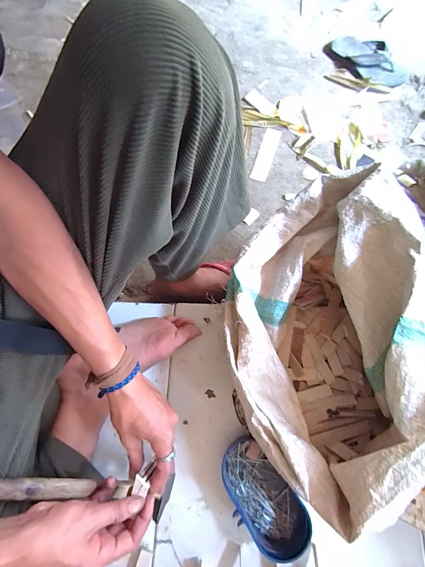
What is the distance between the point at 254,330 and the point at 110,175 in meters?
0.279

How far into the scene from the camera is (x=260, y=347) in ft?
1.341

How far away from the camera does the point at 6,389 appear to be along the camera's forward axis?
346mm

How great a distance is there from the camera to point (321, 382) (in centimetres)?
47.9

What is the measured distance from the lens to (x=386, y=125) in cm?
79.8

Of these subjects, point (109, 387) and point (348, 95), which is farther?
point (348, 95)

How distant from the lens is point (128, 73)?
0.193m

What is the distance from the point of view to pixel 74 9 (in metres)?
1.002

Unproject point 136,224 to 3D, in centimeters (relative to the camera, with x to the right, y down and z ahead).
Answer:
(-7.3, -5.8, 28.0)

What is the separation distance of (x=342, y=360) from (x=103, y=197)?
44.4 cm

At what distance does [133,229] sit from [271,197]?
21.30 inches

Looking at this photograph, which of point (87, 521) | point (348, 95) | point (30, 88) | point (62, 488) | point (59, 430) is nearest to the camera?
point (87, 521)

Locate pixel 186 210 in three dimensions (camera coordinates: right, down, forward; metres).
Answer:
(-0.030, -0.084, 0.330)

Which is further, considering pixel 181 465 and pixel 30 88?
pixel 30 88

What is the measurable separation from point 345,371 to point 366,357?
0.364 ft

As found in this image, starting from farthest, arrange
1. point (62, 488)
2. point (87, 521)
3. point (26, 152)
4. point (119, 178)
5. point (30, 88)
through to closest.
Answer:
point (30, 88), point (62, 488), point (87, 521), point (26, 152), point (119, 178)

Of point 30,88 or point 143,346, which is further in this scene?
point 30,88

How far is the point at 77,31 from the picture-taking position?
0.202 m

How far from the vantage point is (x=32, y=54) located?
911 mm

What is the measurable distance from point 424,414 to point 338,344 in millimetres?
175

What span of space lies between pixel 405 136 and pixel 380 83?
18.6 cm

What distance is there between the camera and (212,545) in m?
0.439

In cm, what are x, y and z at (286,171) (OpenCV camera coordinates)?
(20.8, -31.1, 78.0)
